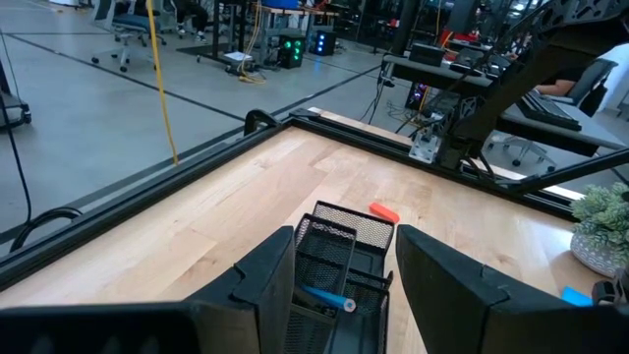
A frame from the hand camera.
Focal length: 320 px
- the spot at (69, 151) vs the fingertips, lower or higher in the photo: Higher
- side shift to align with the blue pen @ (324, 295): Left: 0.5 cm
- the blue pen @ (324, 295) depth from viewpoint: 21.8 cm
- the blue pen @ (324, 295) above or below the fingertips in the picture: Below
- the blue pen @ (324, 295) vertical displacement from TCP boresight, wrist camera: Down: 9.4 cm
